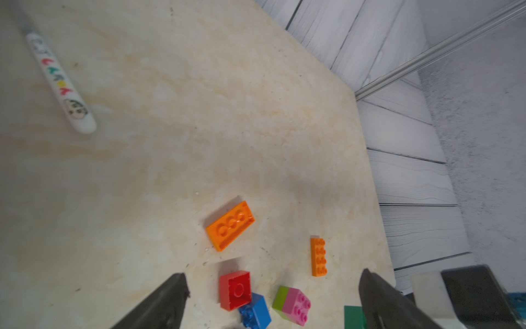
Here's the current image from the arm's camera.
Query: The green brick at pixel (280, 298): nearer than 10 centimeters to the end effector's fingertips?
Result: no
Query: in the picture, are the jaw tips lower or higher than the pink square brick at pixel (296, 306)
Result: higher
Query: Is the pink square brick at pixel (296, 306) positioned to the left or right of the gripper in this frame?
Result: right
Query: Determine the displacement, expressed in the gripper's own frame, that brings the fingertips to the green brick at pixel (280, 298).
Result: right: 0.6 inches; down: 7.2 inches; forward: 3.9 inches
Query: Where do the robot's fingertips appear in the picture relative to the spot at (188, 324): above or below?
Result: above
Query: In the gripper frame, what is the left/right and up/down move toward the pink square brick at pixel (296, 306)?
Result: right: 1.4 inches; down: 6.8 inches
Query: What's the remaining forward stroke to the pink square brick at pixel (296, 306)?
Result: 3.3 inches
